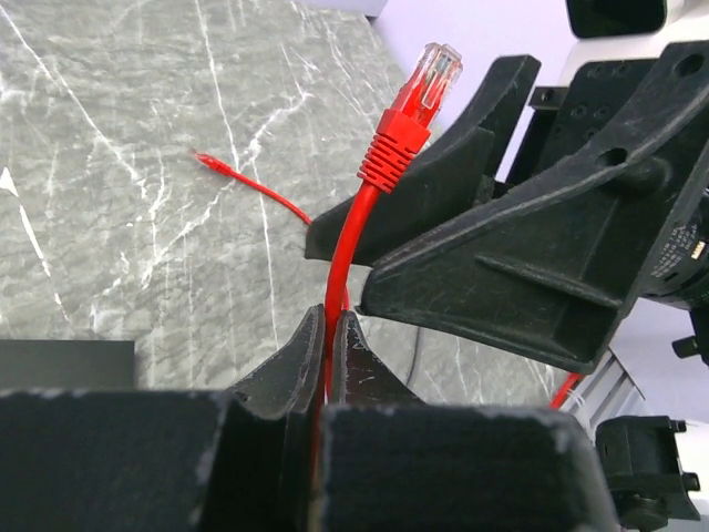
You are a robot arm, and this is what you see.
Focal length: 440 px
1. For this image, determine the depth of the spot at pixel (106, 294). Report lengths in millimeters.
334 millimeters
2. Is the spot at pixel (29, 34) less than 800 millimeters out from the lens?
yes
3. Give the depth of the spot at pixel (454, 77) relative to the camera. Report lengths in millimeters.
121 millimeters
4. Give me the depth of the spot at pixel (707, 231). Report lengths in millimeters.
167 millimeters
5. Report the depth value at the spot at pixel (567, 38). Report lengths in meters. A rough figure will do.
0.60 meters
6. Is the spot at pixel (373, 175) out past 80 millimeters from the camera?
yes
